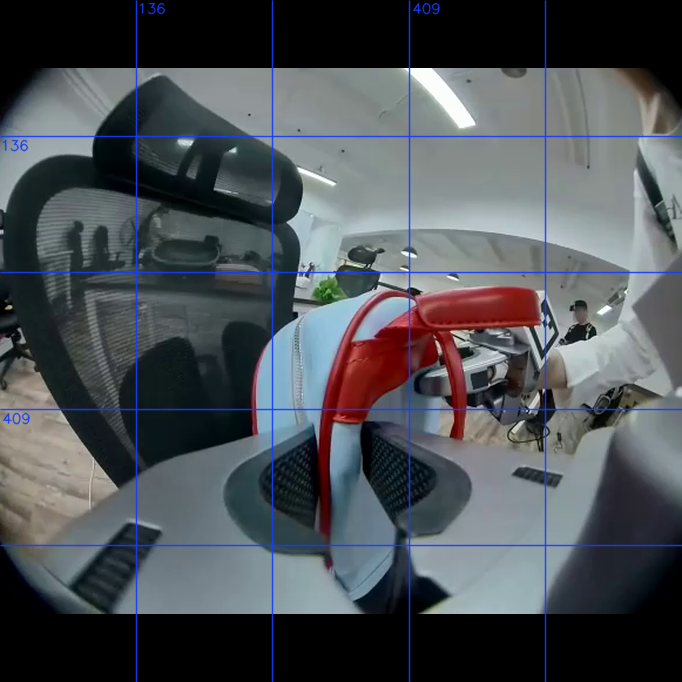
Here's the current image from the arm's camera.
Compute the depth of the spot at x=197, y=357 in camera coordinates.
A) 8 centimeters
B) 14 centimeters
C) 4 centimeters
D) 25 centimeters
D
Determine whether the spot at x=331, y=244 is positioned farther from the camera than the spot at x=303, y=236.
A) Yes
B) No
A
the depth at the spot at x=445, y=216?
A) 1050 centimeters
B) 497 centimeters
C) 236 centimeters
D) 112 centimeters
C
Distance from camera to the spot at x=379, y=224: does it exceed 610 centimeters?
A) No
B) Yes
A
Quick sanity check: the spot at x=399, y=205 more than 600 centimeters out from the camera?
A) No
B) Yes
A
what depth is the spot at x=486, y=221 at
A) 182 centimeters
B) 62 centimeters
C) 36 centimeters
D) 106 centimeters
A
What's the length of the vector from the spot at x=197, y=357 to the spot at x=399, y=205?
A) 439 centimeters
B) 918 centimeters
A
